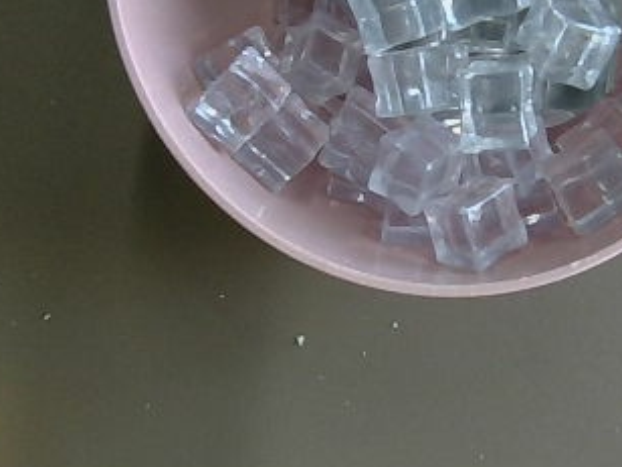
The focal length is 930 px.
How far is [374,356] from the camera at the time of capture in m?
0.36

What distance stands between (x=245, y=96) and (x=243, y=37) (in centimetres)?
3.3

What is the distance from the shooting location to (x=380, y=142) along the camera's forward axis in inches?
11.70

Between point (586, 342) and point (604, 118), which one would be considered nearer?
point (604, 118)

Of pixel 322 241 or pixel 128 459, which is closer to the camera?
pixel 322 241

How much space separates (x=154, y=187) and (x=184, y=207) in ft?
0.05

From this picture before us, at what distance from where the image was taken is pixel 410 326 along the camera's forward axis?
361 millimetres

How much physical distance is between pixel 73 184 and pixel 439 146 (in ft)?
0.51

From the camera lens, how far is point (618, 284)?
355 millimetres

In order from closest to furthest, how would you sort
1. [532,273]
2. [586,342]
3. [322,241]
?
[532,273]
[322,241]
[586,342]

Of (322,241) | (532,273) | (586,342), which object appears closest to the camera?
(532,273)

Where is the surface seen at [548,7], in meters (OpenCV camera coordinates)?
(0.069, -0.066, 0.269)

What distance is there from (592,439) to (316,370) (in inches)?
4.37

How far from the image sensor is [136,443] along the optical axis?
36.8 centimetres

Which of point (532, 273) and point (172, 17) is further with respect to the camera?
point (172, 17)

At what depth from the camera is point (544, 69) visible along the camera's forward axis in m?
0.27

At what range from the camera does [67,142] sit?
370mm

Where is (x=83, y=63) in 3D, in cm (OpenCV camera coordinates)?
(-8.7, -6.6, 37.0)

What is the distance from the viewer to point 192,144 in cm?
28.5

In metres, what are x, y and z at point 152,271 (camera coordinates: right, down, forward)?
(-0.061, 0.015, 0.368)

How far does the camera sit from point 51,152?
37.1 cm

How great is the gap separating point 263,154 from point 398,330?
9.8 centimetres
